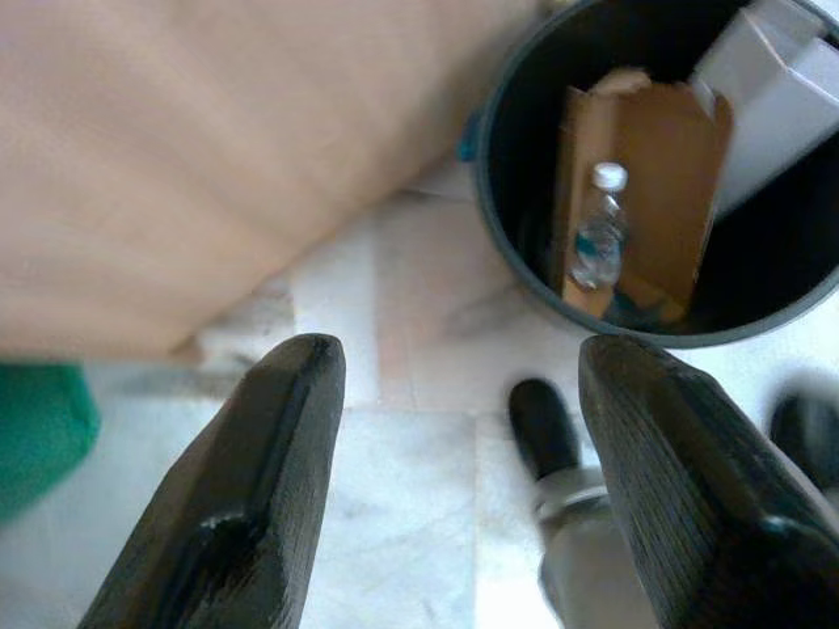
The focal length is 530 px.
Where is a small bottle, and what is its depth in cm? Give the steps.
Location: (601, 232)
Edge pixels: (593, 288), (611, 162)
Span in pixels = sqrt((611 - 593)**2 + (288 - 162)**2) = 127 px
True span ~ 13.9 cm
Depth = focal length * true span / span in pixels = 530 * 13.9 / 127 = 58.0 cm
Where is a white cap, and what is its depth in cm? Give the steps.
Location: (610, 177)
Edge pixels: (593, 177), (627, 177)
Span in pixels = 627 - 593 = 34 px
True span ~ 3.4 cm
Depth = focal length * true span / span in pixels = 530 * 3.4 / 34 = 53.0 cm
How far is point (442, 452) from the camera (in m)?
0.656
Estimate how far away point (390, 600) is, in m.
0.636
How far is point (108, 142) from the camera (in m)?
0.314
